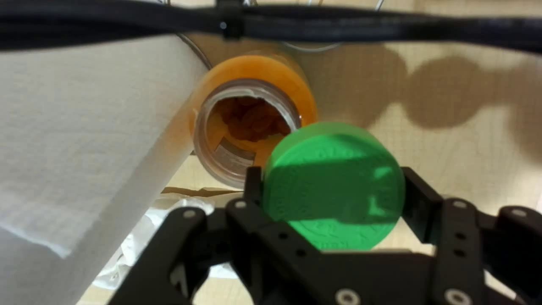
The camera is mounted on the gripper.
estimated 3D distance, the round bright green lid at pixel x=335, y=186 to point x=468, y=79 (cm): 28
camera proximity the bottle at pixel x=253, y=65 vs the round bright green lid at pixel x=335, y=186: round bright green lid
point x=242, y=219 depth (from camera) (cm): 11
